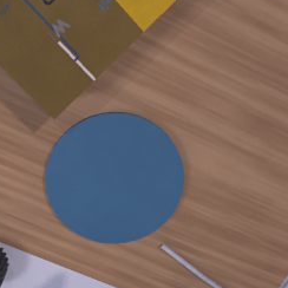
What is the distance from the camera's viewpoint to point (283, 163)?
259 millimetres

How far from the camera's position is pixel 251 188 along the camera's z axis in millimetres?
261

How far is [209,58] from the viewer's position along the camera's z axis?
0.773 ft

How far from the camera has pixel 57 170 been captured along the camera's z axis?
23.8 cm

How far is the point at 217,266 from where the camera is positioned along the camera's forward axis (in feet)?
0.90

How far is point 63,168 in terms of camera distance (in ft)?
0.78

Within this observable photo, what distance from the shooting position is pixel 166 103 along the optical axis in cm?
23.9

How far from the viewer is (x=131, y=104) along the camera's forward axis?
0.24m
